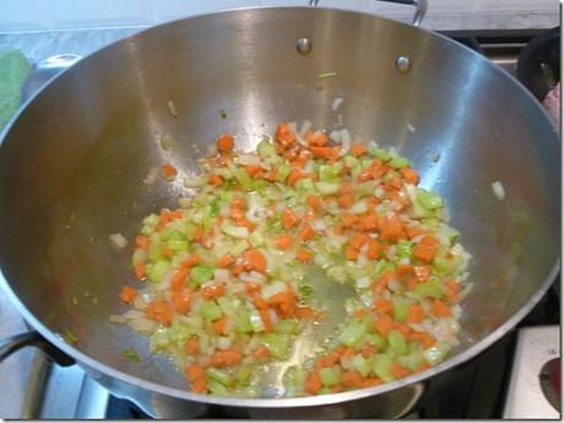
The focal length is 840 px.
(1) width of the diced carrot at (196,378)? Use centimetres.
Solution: 0.9 centimetres
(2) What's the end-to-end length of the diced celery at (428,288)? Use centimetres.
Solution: 1.5 centimetres
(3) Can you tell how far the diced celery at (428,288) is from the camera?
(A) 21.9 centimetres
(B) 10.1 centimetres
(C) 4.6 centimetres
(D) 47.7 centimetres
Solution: D
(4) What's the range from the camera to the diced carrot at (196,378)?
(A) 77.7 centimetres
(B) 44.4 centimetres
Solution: B
